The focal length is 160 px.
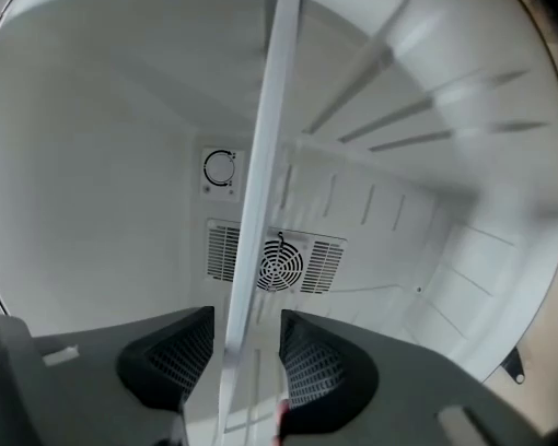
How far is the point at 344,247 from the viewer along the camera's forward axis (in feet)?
0.80

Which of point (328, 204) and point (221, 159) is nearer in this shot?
point (221, 159)

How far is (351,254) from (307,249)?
0.234 ft

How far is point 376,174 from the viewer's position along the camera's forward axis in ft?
0.73

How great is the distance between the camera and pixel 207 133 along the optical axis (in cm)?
18.6

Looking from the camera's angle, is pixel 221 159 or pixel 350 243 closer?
pixel 221 159

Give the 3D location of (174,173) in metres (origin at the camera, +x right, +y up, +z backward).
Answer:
(-0.133, 0.067, -0.184)

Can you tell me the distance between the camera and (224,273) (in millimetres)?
240

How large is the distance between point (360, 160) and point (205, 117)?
0.20m

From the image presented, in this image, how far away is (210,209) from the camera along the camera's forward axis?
21.2 cm

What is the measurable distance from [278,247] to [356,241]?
0.386ft

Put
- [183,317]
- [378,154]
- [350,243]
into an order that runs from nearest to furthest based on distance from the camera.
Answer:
[183,317]
[378,154]
[350,243]

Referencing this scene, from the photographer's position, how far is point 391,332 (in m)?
0.28

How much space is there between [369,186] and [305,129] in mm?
121

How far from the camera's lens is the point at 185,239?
8.58 inches

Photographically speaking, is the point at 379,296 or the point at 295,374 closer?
the point at 295,374

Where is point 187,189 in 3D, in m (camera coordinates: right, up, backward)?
(-0.122, 0.047, -0.201)

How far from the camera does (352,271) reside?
0.840 ft

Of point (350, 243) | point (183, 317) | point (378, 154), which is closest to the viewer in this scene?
point (183, 317)

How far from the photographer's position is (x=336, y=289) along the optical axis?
262 mm

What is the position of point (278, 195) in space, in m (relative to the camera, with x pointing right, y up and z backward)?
(0.000, 0.037, -0.217)

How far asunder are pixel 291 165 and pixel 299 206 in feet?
0.18

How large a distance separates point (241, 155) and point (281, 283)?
19.4cm
